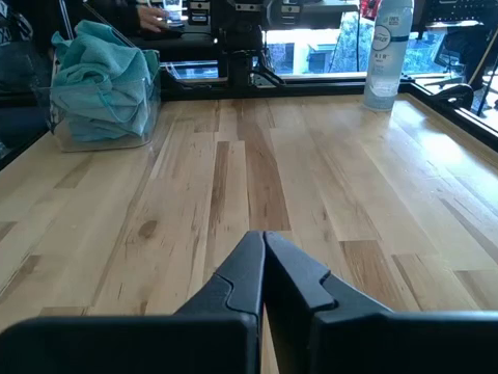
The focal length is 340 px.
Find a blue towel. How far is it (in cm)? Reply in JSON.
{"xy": [101, 91], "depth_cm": 47.0}
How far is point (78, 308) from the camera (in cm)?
27.9
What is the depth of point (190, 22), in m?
0.531
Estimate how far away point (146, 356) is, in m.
0.035
